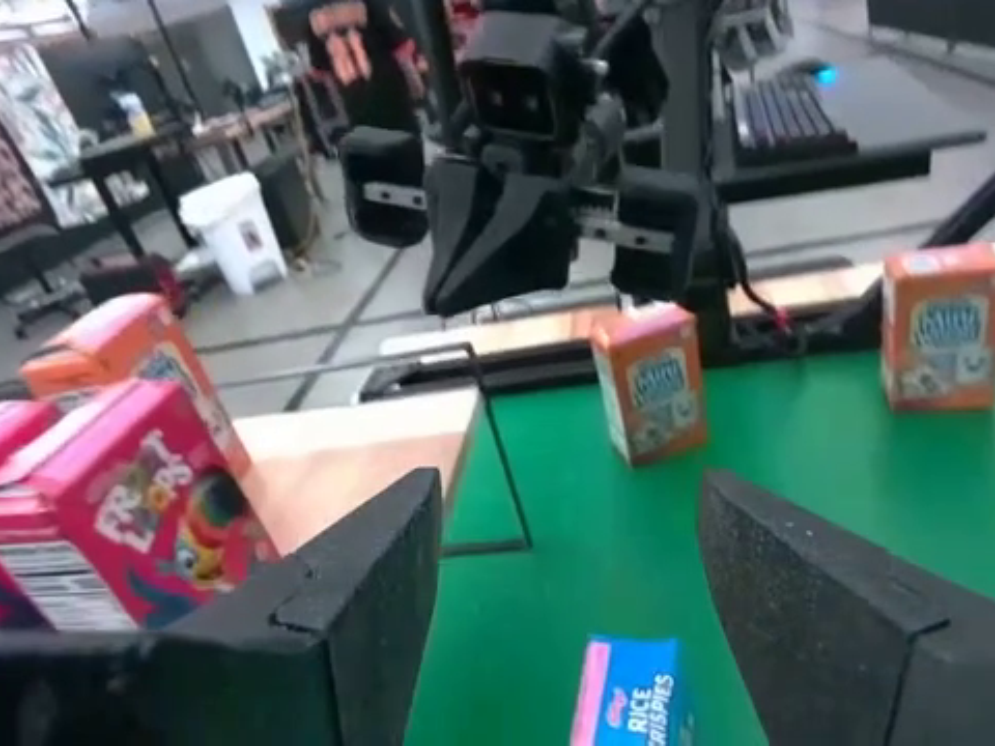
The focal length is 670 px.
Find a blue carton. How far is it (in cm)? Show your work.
Pixel: (635, 711)
Edges: (579, 691), (687, 691)
Apparent span = 687 - 579 = 108 px
Real span ≈ 4.2 cm
Depth = focal length · real span / apparent span = 670 · 4.2 / 108 = 26.1 cm
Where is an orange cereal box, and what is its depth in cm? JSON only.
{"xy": [123, 342], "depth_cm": 34.2}
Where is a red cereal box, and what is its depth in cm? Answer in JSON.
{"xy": [110, 514], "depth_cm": 22.8}
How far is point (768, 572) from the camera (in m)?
0.08
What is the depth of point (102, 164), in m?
3.87
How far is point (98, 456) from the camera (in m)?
0.23
